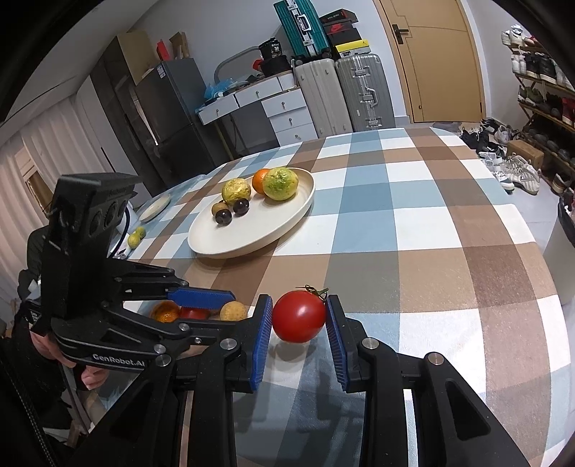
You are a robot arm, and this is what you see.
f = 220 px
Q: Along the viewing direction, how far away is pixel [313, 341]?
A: 15.6 cm
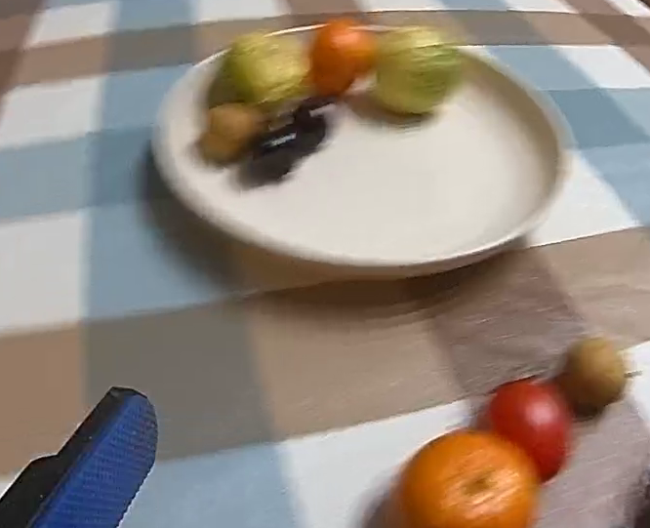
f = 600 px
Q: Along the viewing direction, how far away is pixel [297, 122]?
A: 28.8 cm
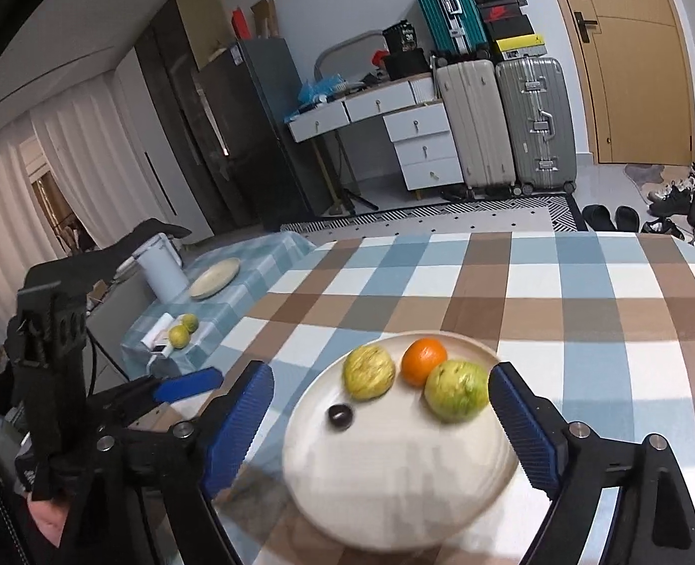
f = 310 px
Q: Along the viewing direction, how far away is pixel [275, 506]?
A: 21.0 cm
